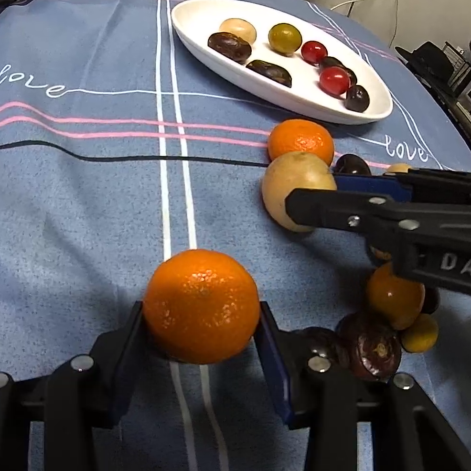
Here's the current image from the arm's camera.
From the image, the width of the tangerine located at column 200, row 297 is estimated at 44 millimeters.
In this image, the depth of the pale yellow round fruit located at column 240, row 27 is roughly 249 millimeters.
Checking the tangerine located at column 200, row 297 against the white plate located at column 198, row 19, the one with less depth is the tangerine.
